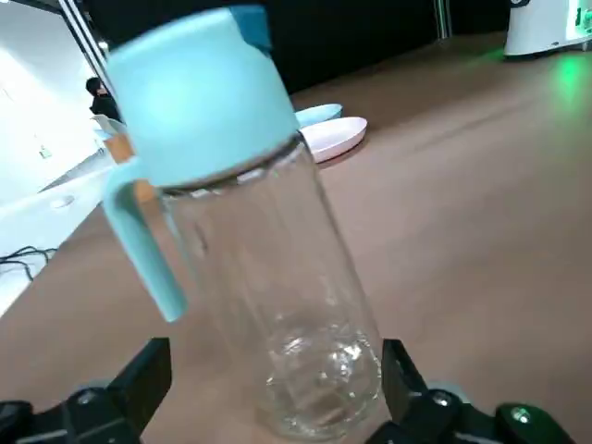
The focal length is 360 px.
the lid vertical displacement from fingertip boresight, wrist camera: up 9.9 cm
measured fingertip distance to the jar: 1.8 cm
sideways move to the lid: left 2.4 cm
